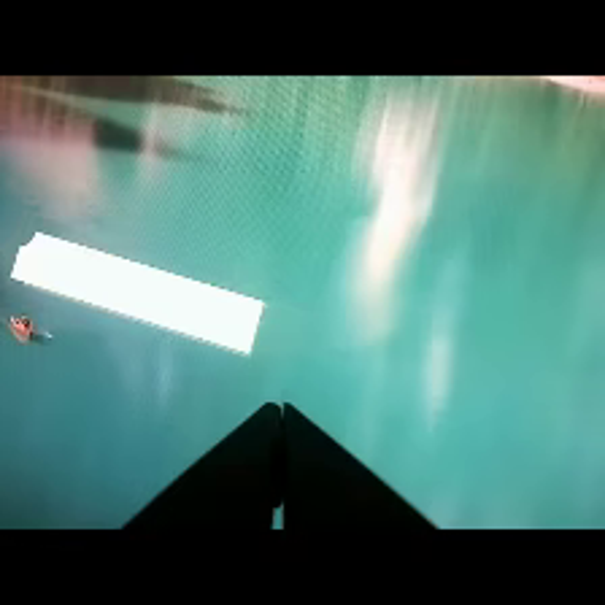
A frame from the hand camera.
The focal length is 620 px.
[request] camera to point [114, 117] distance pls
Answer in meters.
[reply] Point [114, 117] sits about 0.356 meters away.
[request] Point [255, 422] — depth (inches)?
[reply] It's about 5.8 inches away.
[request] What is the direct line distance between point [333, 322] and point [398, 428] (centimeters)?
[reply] Straight line: 7.0 centimeters.
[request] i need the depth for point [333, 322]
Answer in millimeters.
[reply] The depth is 348 millimeters.
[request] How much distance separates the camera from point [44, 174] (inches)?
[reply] Close to 14.4 inches.
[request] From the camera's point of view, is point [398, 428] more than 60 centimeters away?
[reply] no
